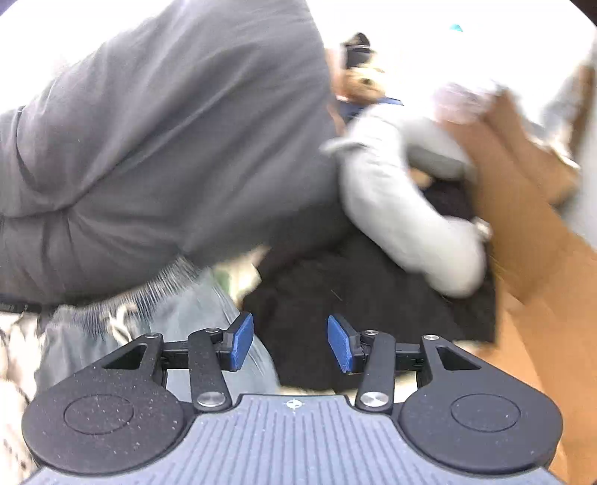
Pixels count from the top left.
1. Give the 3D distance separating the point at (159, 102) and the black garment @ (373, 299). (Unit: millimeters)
About 357mm apart.
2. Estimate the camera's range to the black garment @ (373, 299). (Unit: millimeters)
313mm, roughly.
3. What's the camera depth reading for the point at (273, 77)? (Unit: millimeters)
Approximately 307mm.
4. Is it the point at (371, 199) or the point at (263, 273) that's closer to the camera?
The point at (371, 199) is closest.
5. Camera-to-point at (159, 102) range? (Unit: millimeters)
Around 280mm.
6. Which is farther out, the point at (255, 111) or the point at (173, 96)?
The more distant is the point at (255, 111).
